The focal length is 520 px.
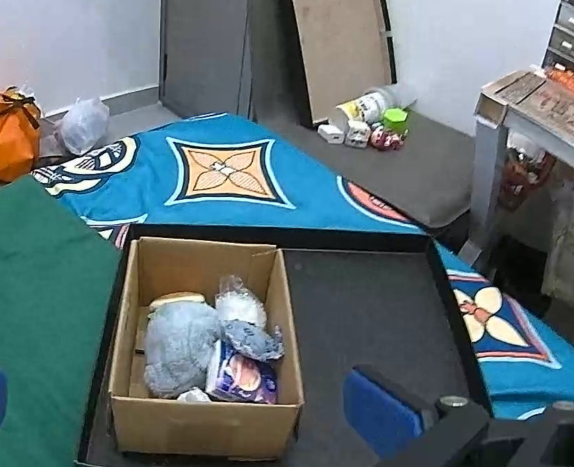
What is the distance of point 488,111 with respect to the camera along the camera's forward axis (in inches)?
25.90

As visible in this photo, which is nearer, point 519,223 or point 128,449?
point 128,449

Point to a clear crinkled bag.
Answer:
[240,307]

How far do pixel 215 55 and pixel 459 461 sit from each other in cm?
177.0

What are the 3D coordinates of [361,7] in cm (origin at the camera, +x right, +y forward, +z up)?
(19.7, 114.9, 53.2)

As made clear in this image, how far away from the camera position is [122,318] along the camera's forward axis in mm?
432

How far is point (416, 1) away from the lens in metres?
1.132

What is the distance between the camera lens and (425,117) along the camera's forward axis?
3.988ft

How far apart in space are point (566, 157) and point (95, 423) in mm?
635

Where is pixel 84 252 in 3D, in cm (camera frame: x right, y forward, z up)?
(-26.2, 63.7, -2.4)

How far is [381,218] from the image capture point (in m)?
0.771

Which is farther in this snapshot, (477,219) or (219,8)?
(219,8)

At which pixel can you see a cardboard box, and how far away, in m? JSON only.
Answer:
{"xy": [206, 429], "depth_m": 0.395}

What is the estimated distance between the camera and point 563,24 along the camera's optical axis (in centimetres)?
78.5

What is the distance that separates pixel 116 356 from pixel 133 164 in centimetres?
46.3

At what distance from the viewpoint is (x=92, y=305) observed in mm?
571

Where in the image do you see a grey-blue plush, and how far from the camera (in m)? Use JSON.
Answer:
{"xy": [181, 349], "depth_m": 0.446}

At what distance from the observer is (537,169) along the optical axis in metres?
0.954

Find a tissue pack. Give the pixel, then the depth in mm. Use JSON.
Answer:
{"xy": [244, 380], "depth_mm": 455}

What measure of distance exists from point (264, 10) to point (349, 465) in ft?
2.730

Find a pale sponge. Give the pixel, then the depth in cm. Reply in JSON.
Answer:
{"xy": [178, 310], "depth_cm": 47.1}

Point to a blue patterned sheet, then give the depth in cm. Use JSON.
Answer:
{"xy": [226, 171], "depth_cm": 82.0}

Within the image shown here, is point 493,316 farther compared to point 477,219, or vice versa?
point 477,219
